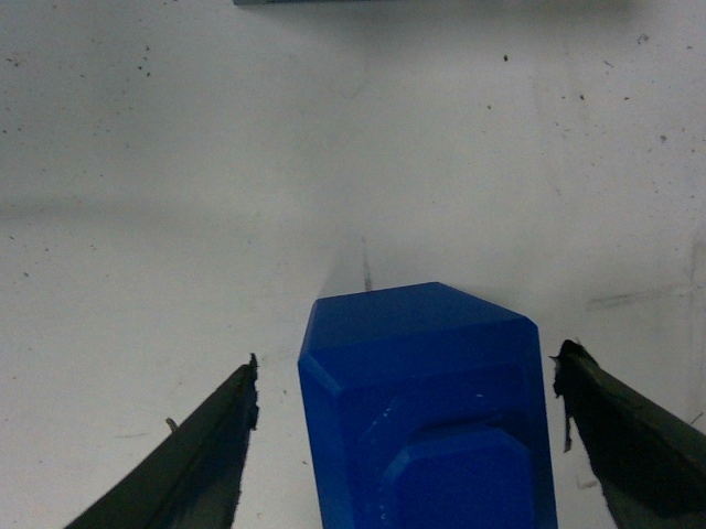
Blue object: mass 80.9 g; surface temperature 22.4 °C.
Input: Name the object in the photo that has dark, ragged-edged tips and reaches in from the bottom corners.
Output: the gripper's fingers
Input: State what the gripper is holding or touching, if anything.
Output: The gripper doesn't appear to be holding anything; its fingers are open on either side of a blue object.
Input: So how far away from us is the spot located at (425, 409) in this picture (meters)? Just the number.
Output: 0.071
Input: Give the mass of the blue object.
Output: 80.9 g
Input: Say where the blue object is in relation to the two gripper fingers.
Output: between them
